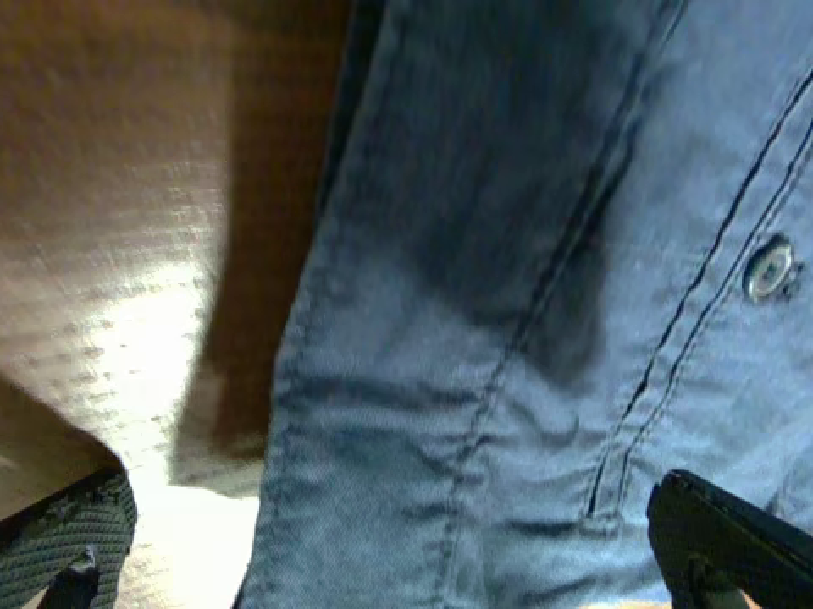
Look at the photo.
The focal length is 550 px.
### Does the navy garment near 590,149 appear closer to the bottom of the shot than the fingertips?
No.

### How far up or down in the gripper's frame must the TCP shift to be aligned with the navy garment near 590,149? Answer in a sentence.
The up/down move of the end effector in its own frame that lines it up with the navy garment near 590,149 is 5.4cm up.

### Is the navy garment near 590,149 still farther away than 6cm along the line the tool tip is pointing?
no

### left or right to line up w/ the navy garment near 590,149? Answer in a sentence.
In the photo, the navy garment near 590,149 is found to the right of the gripper.

